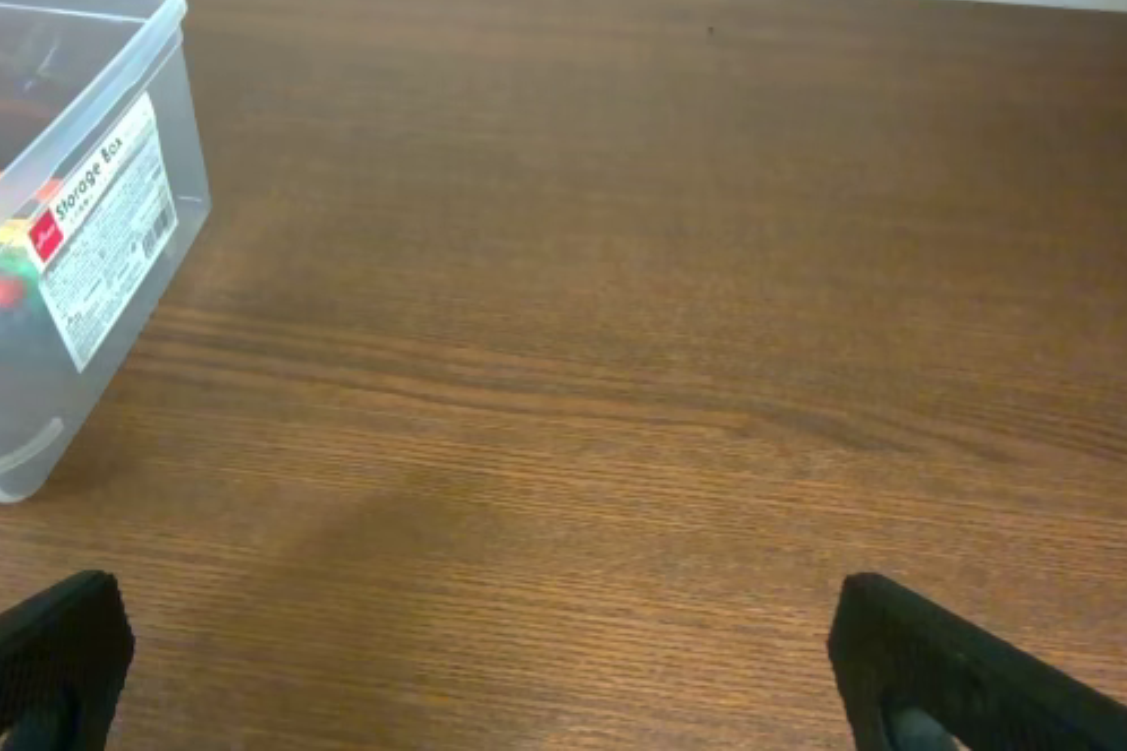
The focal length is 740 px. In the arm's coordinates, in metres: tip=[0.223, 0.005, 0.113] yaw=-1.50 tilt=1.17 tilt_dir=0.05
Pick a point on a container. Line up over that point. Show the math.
Container: at (102, 188)
Spot straight below the gripper: below the image
Error right in the image ~ -0.122 m
Error up in the image ~ 0.158 m
Image right, in the arm's axes = (cos(yaw), sin(yaw)) = (cos(-1.50), sin(-1.50)) = (0.071, -0.997)
Image up, in the arm's axes = (-sin(yaw), cos(yaw)) = (0.997, 0.071)
Move = error right * image right + error up * image up = -0.122 * (0.071, -0.997) + 0.158 * (0.997, 0.071) = (0.149, 0.133) m
New position = tip + move = (0.223, 0.005) + (0.149, 0.133) = (0.372, 0.138) m
Length of the move = sqrt(0.149**2 + 0.133**2) = 0.200 m
Already lined up (within 0.02 m)? 0.200 >= 0.02, so no
